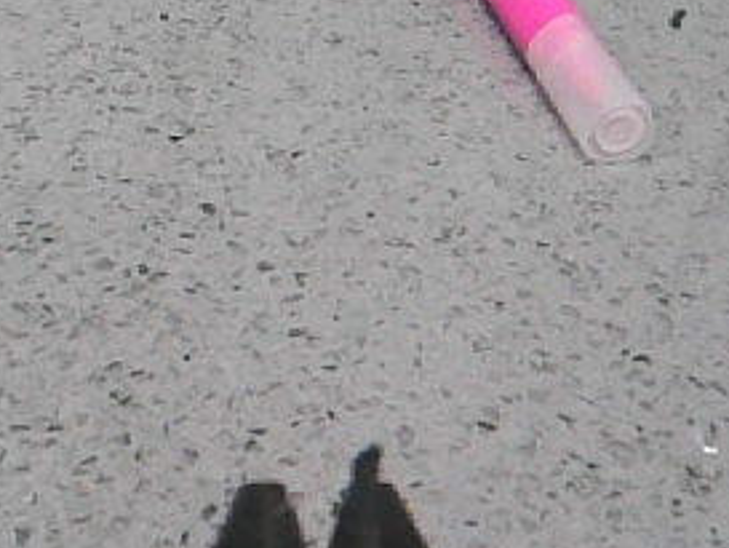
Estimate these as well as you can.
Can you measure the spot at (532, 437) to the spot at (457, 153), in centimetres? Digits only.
7.7
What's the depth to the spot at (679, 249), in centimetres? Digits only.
24.4
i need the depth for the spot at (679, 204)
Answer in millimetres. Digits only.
256
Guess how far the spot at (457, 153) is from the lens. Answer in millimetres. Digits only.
258
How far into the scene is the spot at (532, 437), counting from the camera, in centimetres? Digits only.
19.8
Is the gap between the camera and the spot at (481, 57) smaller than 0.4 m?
Yep.
